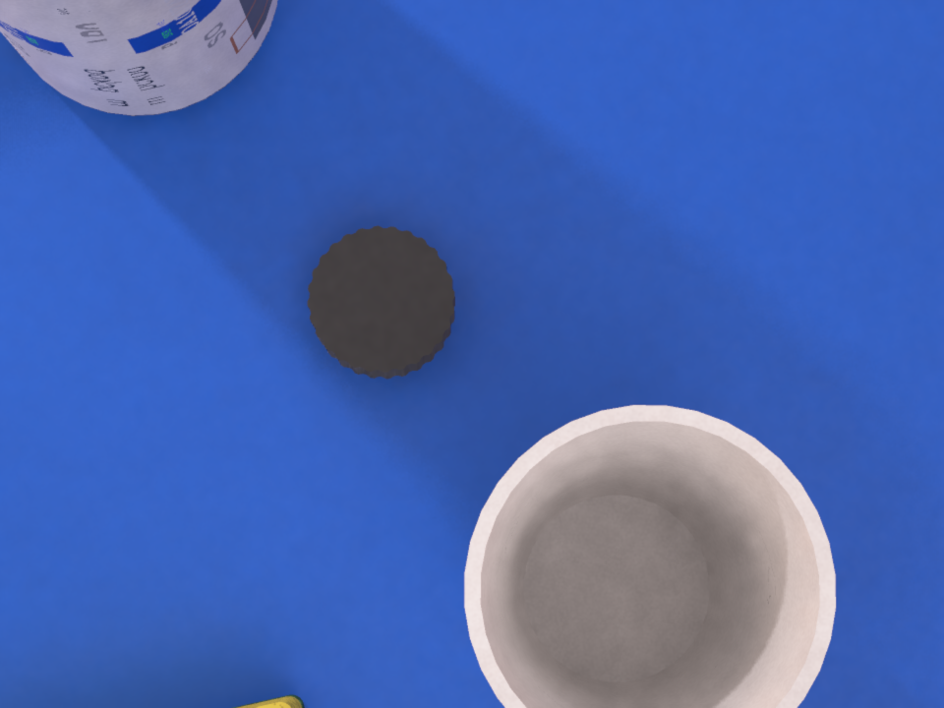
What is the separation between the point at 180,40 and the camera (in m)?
0.432

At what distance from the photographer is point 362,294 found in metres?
0.465

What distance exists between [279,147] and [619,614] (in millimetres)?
135

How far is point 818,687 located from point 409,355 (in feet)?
0.397

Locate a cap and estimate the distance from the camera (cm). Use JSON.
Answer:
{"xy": [382, 302], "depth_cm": 46.5}

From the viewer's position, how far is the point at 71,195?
484mm

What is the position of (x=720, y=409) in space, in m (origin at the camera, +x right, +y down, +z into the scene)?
(0.058, 0.013, 0.478)

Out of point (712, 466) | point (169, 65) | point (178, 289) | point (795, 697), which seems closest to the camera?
point (795, 697)

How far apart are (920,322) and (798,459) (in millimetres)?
43

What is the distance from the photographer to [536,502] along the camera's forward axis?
0.427 m

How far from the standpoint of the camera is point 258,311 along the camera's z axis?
18.92 inches

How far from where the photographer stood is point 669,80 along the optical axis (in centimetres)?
48.7

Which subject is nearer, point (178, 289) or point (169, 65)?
point (169, 65)

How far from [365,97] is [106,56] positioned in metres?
0.078

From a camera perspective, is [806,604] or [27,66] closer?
[806,604]

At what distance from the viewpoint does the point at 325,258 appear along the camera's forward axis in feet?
1.530

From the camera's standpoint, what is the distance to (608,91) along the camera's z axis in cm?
48.6

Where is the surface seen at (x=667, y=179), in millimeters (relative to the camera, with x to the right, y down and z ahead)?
(46, -41, 484)
